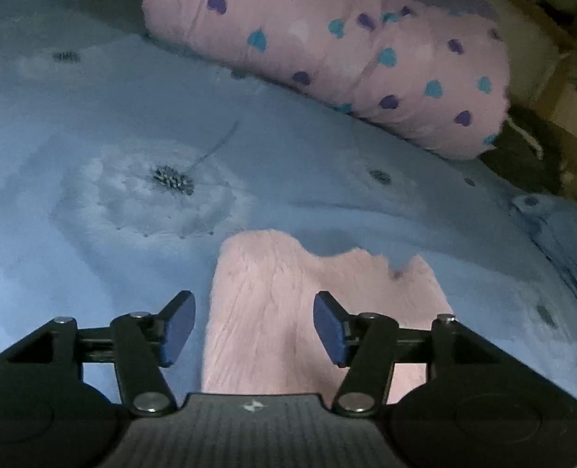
* **the spot at (x=451, y=110) → the blue bedsheet @ (x=23, y=205) length:** 759 millimeters
* **the spot at (x=208, y=188) depth (from camera):** 353 millimeters
* **proximity winner the spot at (x=474, y=95) vs the blue bedsheet @ (x=23, y=205):** The blue bedsheet @ (x=23, y=205)
* **the spot at (x=183, y=255) z-depth:** 277 millimeters
* **camera-to-spot at (x=153, y=329) distance:** 96 millimeters
